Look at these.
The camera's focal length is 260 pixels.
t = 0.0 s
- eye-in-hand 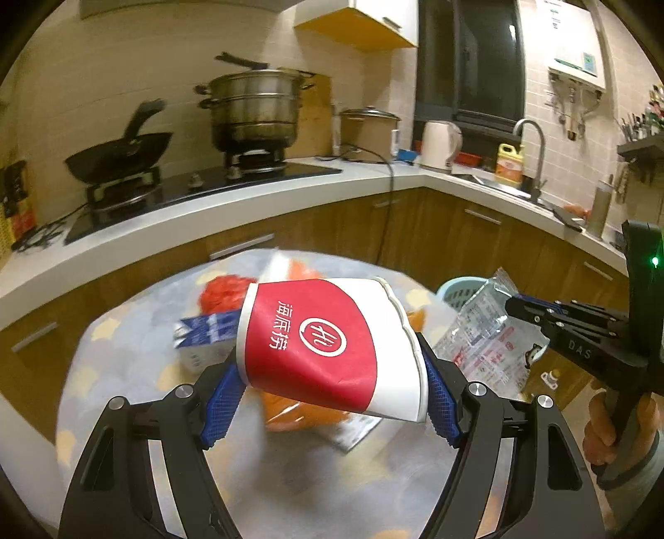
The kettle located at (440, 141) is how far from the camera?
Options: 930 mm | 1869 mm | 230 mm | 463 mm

930 mm

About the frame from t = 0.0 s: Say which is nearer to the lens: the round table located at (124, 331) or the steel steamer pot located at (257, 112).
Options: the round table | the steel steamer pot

the round table

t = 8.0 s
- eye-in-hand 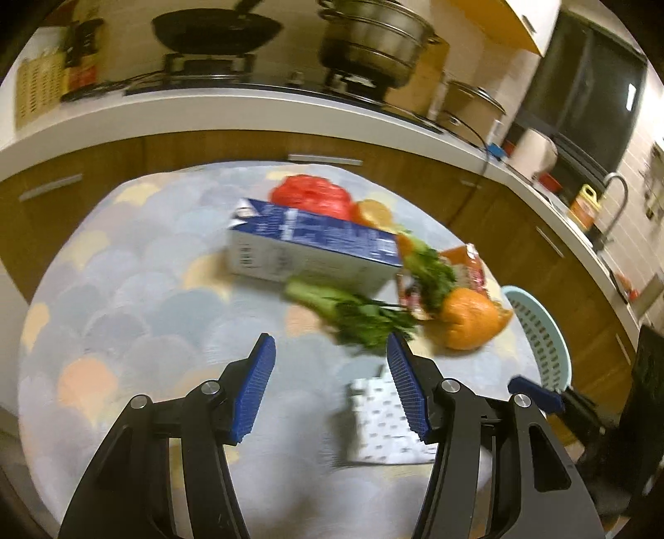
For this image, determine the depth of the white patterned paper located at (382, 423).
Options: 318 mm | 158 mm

158 mm

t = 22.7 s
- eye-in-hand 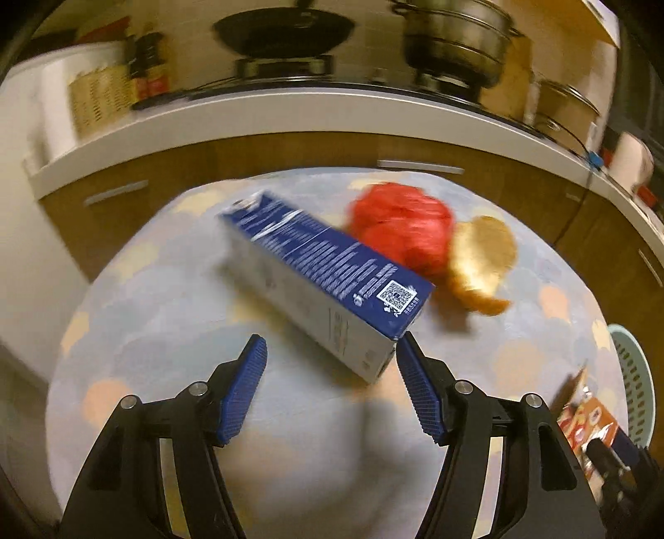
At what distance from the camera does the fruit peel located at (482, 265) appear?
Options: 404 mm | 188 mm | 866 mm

188 mm

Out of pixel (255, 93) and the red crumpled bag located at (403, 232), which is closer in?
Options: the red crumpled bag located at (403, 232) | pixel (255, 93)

the red crumpled bag located at (403, 232)

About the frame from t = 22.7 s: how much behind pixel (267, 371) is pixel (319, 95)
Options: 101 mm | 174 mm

101 mm

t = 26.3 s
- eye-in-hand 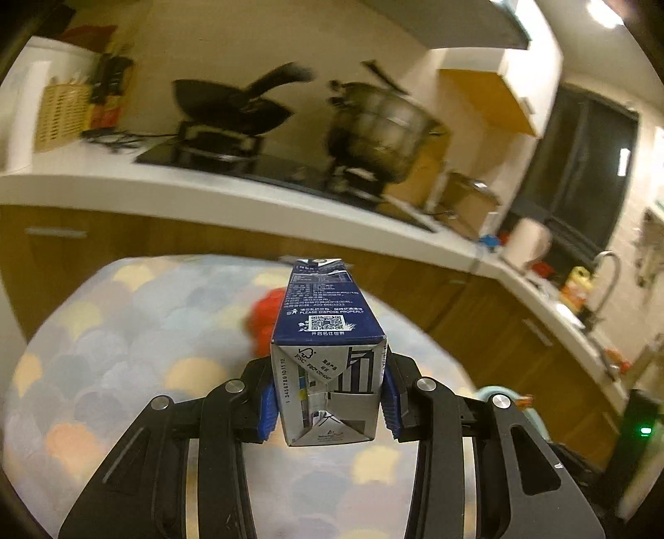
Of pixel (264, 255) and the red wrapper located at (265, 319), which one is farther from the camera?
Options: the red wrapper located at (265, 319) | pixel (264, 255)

pixel (264, 255)

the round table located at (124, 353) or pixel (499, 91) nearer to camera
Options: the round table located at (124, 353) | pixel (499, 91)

the round table located at (124, 353)

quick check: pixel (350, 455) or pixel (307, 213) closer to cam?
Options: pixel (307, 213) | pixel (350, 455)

pixel (350, 455)

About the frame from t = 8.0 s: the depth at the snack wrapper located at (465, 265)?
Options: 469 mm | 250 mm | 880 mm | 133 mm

250 mm

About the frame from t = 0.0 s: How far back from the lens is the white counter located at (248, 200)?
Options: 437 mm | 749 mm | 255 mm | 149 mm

437 mm

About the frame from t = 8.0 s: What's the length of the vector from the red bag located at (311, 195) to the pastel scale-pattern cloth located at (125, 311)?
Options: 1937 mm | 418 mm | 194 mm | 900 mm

194 mm

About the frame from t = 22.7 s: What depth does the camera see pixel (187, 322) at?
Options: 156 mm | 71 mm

156 mm

